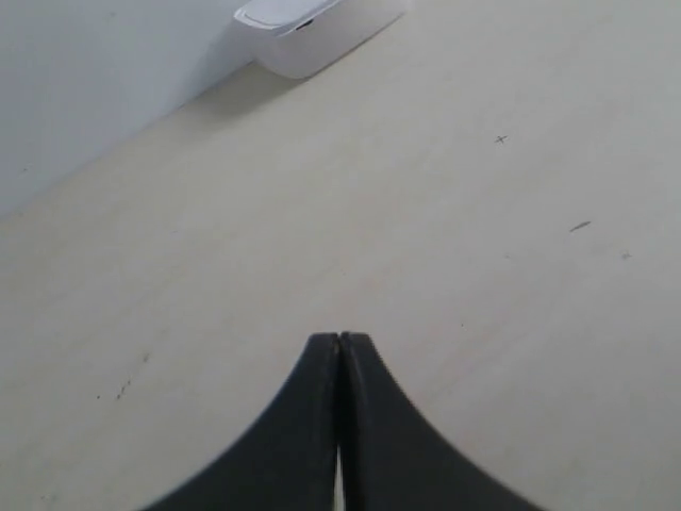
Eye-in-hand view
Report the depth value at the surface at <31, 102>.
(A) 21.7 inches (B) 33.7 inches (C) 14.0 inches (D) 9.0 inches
(A) 21.7 inches
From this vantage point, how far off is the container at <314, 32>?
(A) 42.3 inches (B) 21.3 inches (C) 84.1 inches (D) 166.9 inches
(B) 21.3 inches
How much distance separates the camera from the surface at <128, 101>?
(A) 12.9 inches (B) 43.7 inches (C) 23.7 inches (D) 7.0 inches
(C) 23.7 inches
